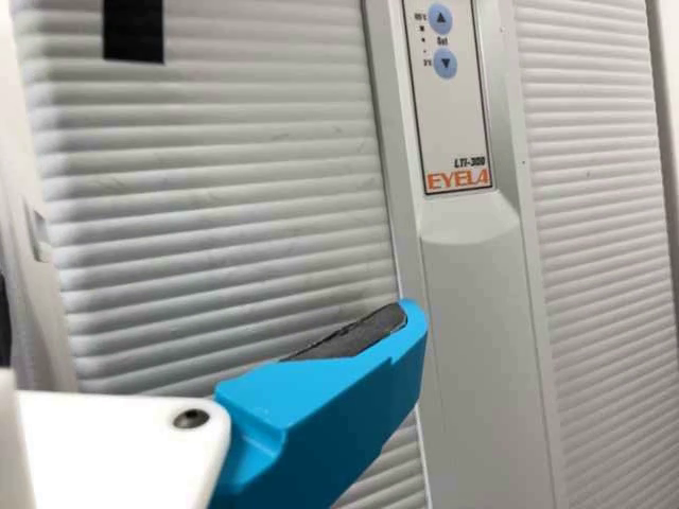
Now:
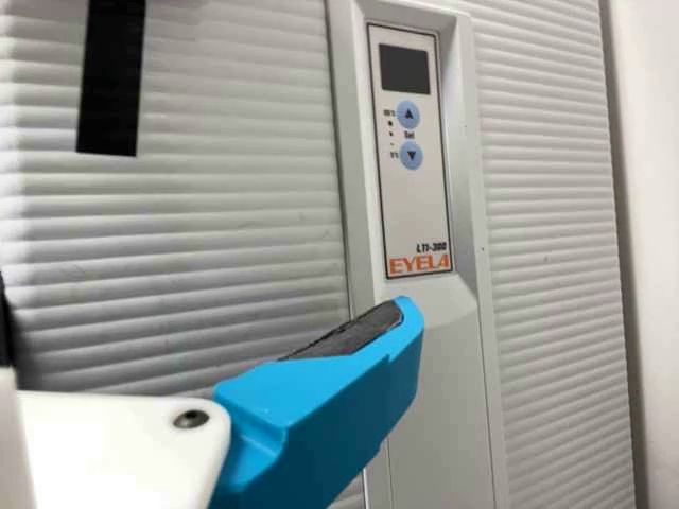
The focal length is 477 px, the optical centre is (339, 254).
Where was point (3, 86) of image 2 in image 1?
out of view
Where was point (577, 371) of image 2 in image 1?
[623, 289]
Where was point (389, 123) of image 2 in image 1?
[421, 28]
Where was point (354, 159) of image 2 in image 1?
[387, 67]
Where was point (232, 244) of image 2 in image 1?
[267, 157]
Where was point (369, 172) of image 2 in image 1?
[403, 81]
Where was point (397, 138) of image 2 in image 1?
[430, 44]
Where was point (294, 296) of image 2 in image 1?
[332, 211]
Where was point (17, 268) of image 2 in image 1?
[53, 182]
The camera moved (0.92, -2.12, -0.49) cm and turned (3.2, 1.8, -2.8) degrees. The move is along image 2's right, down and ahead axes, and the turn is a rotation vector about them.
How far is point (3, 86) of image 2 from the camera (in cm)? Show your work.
In image 1: out of view, so can't triangulate
Depth ≈ 13.7 cm
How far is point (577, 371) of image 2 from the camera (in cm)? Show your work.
In image 1: (623, 289)
Lens distortion: small
Without the rotation = (623, 289) rotated by (-3.2, -1.8, 2.8) degrees = (602, 328)
Shift in y = 328 - 371 = -43 px
Pixels from centre = 328 - 254 = 74 px
Depth = (focal length · move down - pixels from centre · move ahead) / shift = (477 · (-2.12) - 74 · (-0.49)) / (-43) = (-1011.24 - (-36.26)) / (-43) = -974.98 / (-43) = 22.7 cm
